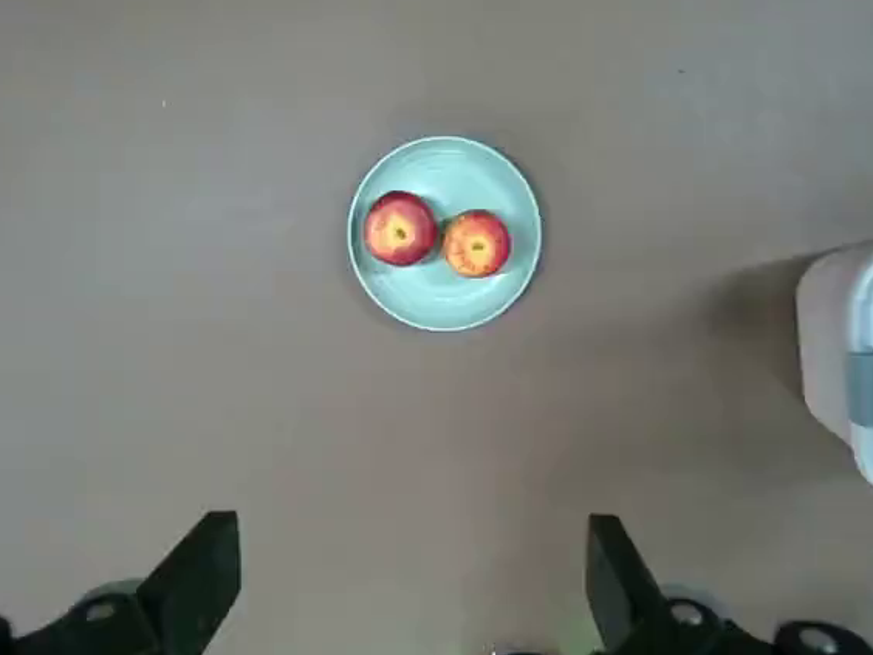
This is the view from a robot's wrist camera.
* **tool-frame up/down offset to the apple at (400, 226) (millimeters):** 94 up
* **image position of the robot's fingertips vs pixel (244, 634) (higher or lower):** higher
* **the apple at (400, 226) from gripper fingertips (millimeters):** 444
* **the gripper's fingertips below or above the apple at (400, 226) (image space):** below
